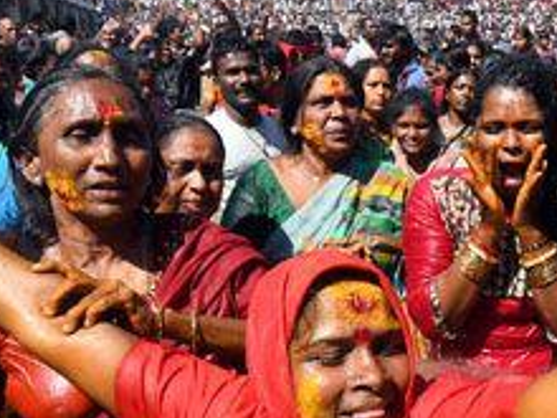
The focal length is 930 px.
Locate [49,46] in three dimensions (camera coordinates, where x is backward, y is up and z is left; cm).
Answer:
(-1110, 177, 249)

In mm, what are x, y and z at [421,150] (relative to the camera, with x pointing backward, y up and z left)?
(-5693, 355, -887)

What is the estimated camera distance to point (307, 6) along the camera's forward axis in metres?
55.1

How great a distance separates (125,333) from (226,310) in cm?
52

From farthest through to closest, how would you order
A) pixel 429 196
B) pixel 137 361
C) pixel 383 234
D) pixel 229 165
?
pixel 229 165 → pixel 383 234 → pixel 429 196 → pixel 137 361

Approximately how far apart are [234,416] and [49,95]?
1.32 meters

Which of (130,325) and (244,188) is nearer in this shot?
(130,325)

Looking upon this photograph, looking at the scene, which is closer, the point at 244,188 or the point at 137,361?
the point at 137,361

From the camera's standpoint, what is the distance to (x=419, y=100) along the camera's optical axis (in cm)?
580

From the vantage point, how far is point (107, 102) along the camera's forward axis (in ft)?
9.48

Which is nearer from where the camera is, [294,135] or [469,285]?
[469,285]

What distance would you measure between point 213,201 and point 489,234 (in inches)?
53.7

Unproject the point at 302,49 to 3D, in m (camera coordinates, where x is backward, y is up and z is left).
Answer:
(-11.66, 1.92, -0.34)

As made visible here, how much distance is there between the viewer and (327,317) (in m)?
1.96

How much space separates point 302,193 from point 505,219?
154 centimetres

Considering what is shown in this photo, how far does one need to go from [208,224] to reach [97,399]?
0.91 m

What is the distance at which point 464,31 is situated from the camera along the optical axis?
13.2 meters

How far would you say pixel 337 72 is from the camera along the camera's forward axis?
4724 millimetres

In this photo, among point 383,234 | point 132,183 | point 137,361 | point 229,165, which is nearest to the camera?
point 137,361

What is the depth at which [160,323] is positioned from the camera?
2520 mm

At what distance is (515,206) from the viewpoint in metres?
3.06

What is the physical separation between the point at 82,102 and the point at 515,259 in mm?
1519

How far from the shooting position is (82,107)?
113 inches
